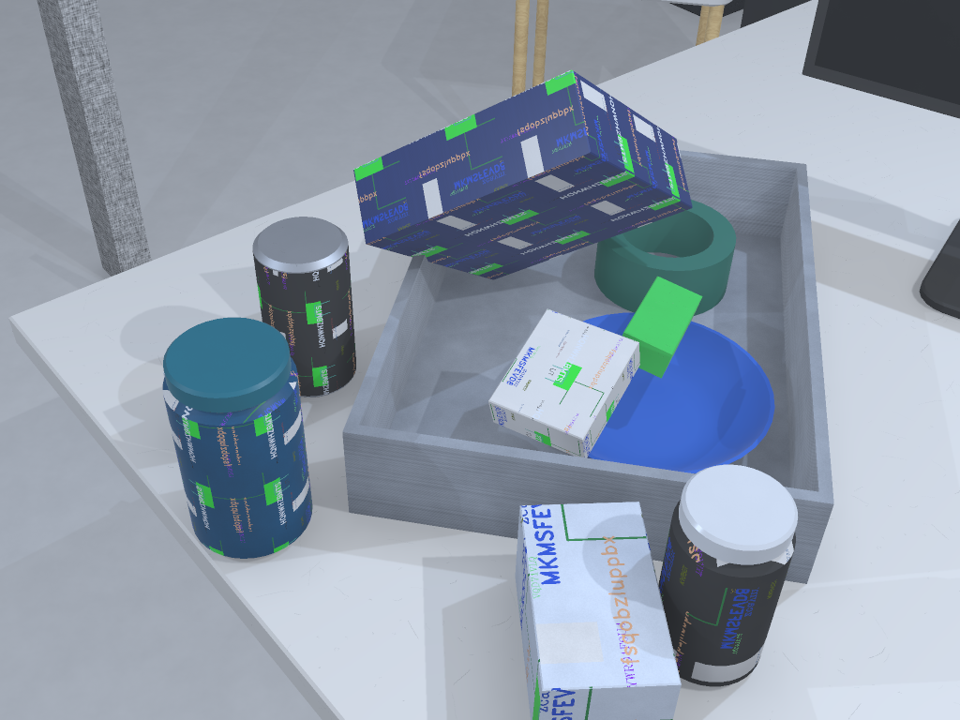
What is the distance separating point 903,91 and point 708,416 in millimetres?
342

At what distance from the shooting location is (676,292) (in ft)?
2.704

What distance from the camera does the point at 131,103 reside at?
2682 millimetres

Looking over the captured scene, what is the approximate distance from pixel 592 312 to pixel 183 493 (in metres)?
0.356

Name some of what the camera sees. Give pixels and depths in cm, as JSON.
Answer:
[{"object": "box", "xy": [523, 181], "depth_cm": 72.6}]

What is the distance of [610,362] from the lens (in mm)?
735

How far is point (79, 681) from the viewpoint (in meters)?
1.464

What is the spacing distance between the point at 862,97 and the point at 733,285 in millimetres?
411

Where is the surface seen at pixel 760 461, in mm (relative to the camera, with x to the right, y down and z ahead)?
(198, 72, 778)

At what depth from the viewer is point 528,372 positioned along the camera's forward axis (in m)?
0.740

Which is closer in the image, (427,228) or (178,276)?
(427,228)

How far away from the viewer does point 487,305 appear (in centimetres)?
90.9

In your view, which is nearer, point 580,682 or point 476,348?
point 580,682

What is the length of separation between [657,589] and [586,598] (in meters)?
0.041

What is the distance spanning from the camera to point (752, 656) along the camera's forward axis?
627mm

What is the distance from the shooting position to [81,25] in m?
1.779

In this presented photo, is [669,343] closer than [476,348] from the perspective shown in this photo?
Yes

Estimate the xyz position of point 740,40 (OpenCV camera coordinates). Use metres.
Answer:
(0.310, -0.381, 1.317)
